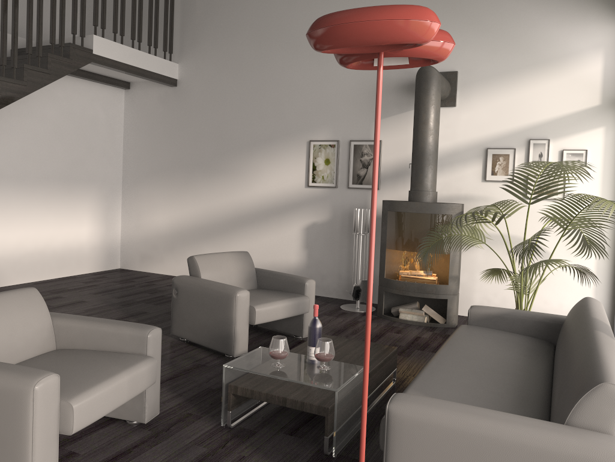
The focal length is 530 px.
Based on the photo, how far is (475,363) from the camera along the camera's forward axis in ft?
9.54

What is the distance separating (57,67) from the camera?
18.9 feet

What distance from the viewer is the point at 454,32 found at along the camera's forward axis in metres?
5.84

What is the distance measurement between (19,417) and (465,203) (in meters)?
4.79

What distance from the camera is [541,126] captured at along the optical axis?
5.48 meters

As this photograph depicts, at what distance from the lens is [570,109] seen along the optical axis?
17.6 feet

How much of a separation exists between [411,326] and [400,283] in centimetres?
44

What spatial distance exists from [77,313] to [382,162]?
144 inches

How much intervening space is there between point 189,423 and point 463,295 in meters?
3.75

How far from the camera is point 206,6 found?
7276 millimetres

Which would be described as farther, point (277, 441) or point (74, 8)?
point (74, 8)

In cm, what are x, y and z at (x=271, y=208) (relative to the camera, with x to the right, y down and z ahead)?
(-46, -2, 689)

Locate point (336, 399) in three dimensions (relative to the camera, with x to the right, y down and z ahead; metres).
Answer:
(0.14, 0.93, 2.62)

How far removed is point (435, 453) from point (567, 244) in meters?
4.00

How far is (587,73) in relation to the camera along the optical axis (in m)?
5.29

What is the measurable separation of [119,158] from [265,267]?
290 centimetres

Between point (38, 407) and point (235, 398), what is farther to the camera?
point (235, 398)

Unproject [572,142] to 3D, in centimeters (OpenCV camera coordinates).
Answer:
(267, -68, 536)

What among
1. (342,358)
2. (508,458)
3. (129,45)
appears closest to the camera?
(508,458)

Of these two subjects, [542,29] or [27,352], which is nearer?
[27,352]

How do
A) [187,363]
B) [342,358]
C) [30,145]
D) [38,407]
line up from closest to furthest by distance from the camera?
[38,407] → [342,358] → [187,363] → [30,145]

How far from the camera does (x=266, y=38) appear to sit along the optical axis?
22.6 feet

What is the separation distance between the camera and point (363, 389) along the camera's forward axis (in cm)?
149
